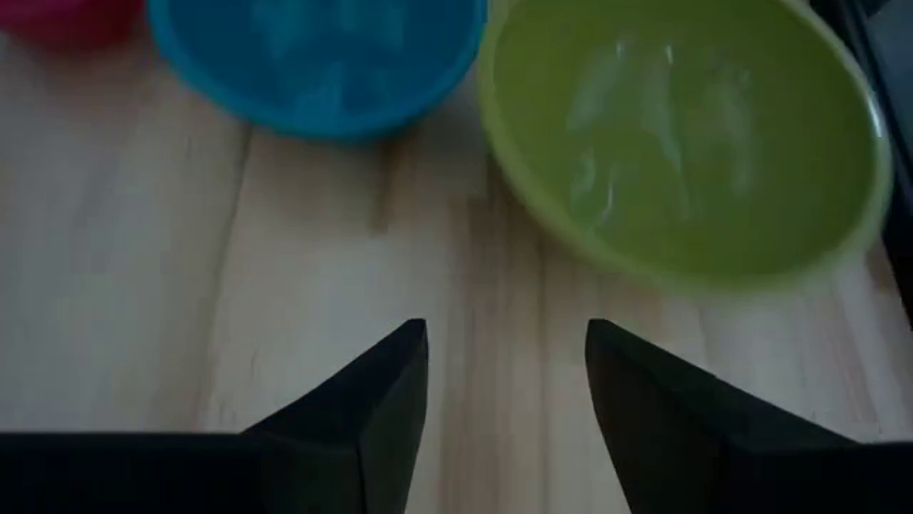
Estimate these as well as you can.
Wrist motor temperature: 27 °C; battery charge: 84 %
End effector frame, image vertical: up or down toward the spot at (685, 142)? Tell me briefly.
The gripper should go up.
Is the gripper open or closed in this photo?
It is open.
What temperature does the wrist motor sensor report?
The wrist motor sensor reports 27 °C.
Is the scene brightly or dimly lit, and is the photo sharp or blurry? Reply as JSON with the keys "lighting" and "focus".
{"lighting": "dim", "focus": "blurry"}
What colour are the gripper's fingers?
The gripper's fingers are black.
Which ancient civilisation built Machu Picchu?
The Inca
